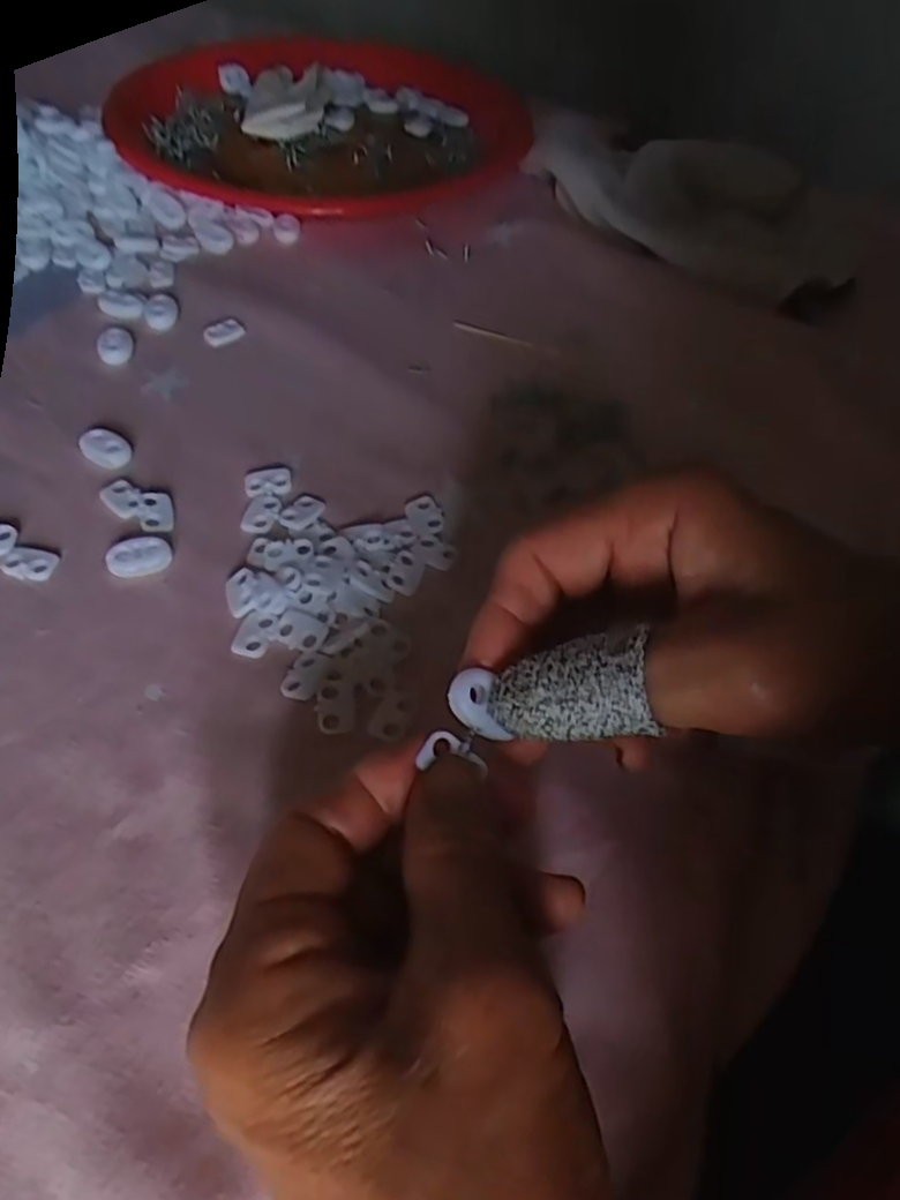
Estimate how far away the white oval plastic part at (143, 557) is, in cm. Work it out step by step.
Edge pixels: (106, 564), (173, 549)
Real size ≈ 2.5 cm
Size in the image = √((173 − 106)² + (564 − 549)²) = 69 px
Focal length ≈ 780 px
Distance from the camera = focal length × real size ÷ size in the image = 780 × 2.5 ÷ 69 = 28.3 cm
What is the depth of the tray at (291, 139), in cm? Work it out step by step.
Edge pixels: (104, 128), (533, 128)
Real size ≈ 28.8 cm
Size in the image = 533 − 104 = 429 px
Distance from the camera = focal length × real size ÷ size in the image = 780 × 28.8 ÷ 429 = 52.4 cm
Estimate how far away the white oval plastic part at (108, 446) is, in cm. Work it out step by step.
Edge pixels: (79, 449), (132, 449)
Real size ≈ 2.1 cm
Size in the image = 132 − 79 = 53 px
Distance from the camera = focal length × real size ÷ size in the image = 780 × 2.1 ÷ 53 = 30.9 cm
